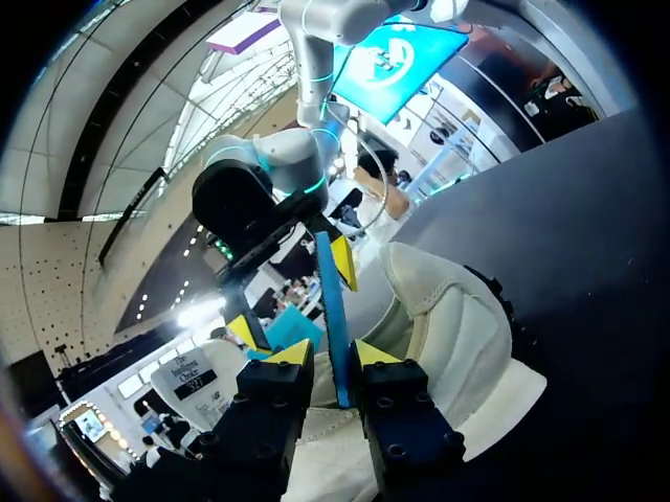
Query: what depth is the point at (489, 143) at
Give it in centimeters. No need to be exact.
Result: 128 centimeters
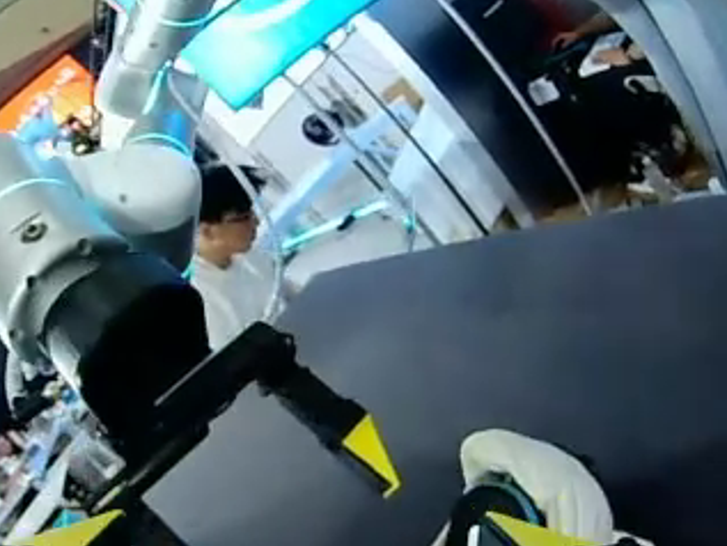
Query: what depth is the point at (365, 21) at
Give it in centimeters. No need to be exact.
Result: 178 centimeters
